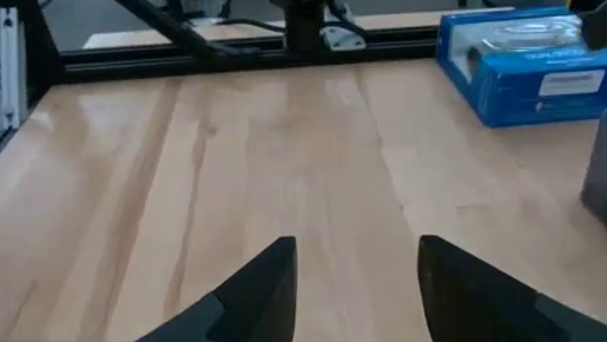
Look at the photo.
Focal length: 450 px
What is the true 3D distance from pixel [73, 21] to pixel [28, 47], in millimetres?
2937 mm.
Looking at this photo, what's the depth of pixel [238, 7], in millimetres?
3244 mm.
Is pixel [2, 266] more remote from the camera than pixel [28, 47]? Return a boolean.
False
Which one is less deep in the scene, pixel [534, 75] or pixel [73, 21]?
Pixel [534, 75].
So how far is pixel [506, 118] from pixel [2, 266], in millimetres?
502 mm.
